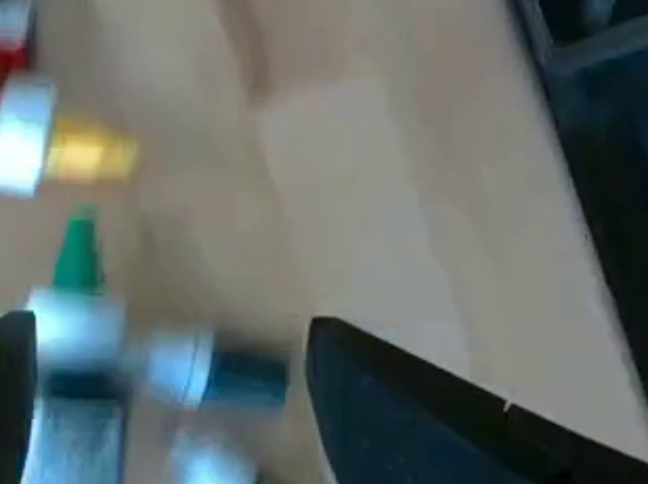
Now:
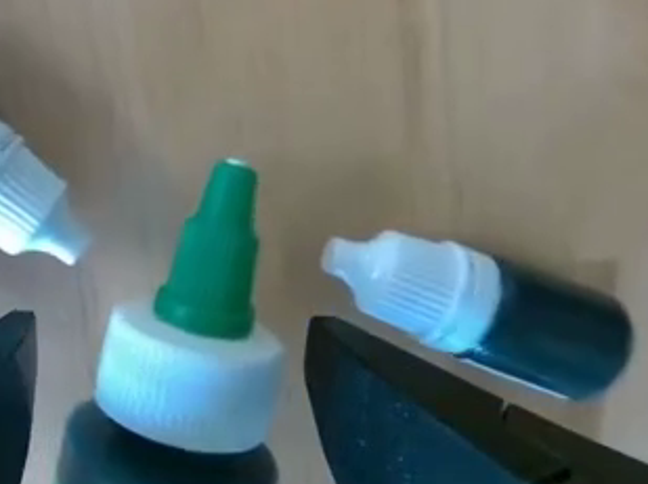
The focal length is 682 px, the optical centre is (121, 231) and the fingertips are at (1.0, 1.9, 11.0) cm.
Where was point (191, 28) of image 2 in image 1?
[16, 246]
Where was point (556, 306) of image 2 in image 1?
[247, 358]
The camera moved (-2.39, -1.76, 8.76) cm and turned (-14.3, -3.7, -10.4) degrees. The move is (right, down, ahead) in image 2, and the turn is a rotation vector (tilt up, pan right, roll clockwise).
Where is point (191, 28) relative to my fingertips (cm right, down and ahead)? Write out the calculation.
In image 1: (16, 246)
Lens distortion: small
With the camera's turn undone = (16, 246) rotated by (14.3, 3.7, 10.4) degrees = (73, 59)
Shift in x = 73 - 191 = -118 px
Pixels from centre = 73 - 121 = -48 px
Depth = (focal length × move right - pixels from centre × move ahead) / shift = (682 × (-2.39) - (-48) × 8.76) / (-118) = (-1629.98 - (-420.48)) / (-118) = -1209.5 / (-118) = 10.2 cm
Right of the camera = (x - centre x) × depth / focal length = (191 - 121) × 10.2 / 682 = 1.0 cm
Down from the camera = (y - centre y) × depth / focal length = (28 - 231) × 10.2 / 682 = -3.0 cm
Offset = (right, down, depth) - fingertips = (1.0, -3.0, 10.2) - (1.0, 1.9, 11.0) = (0.0, -4.9, -0.8) cm
Between the fingers? no
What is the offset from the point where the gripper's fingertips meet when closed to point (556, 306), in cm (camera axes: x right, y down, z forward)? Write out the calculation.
In image 1: (247, 358)
Lens distortion: small
With the camera's turn undone = (247, 358) rotated by (14.3, 3.7, 10.4) degrees = (281, 212)
Shift in x = 281 - 556 = -275 px
Pixels from centre = 281 - 121 = 160 px
Depth = (focal length × move right - pixels from centre × move ahead) / shift = (682 × (-2.39) - 160 × 8.76) / (-275) = (-1629.98 - 1401.6) / (-275) = -3031.58 / (-275) = 11.0 cm
Right of the camera = (x - centre x) × depth / focal length = (556 - 121) × 11.0 / 682 = 7.0 cm
Down from the camera = (y - centre y) × depth / focal length = (306 - 231) × 11.0 / 682 = 1.2 cm
Offset = (right, down, depth) - fingertips = (7.0, 1.2, 11.0) - (1.0, 1.9, 11.0) = (6.0, -0.7, 0.0) cm
Between the fingers? no
